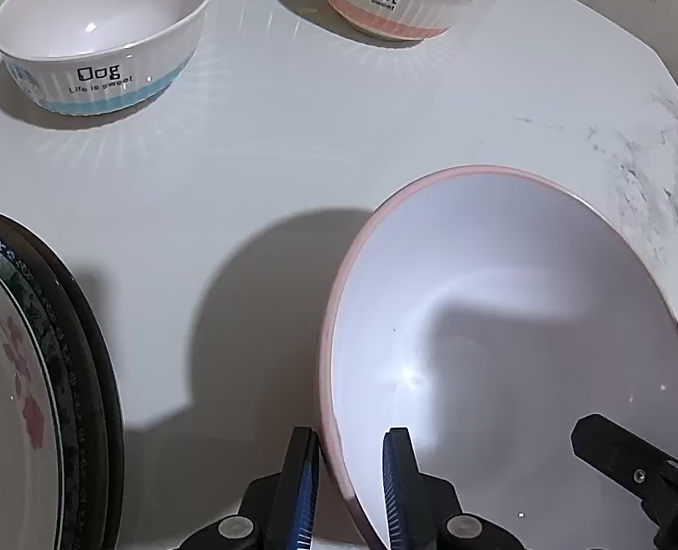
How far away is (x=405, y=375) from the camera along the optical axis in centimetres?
17.3

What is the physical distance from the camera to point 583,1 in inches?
40.82

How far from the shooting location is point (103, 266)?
0.578ft

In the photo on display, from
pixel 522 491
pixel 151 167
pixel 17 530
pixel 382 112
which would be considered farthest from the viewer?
pixel 382 112

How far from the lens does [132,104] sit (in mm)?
196

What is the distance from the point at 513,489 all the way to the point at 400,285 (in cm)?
9.7

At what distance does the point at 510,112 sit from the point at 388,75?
9.7 centimetres

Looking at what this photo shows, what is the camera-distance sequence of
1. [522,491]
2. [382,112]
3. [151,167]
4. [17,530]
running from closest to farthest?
[17,530], [522,491], [151,167], [382,112]

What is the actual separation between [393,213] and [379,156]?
12.1 centimetres

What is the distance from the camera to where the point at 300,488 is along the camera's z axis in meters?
0.086

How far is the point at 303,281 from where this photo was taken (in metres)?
0.199

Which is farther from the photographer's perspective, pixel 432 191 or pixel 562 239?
pixel 562 239

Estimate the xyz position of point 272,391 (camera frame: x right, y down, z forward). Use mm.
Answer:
(-27, 46, 175)

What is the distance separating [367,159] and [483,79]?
0.148 meters

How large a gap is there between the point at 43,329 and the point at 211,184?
0.340ft

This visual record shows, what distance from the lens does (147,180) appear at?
19.9 cm

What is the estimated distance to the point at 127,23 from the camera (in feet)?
0.711

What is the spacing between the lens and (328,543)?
15.5 cm

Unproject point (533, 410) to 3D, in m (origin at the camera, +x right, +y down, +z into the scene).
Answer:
(0.082, 0.056, 0.171)

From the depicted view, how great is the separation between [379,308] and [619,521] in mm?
121

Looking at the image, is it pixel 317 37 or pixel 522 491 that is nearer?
pixel 522 491

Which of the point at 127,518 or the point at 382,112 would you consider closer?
the point at 127,518

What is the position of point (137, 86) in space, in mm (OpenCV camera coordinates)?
(-93, -90, 182)
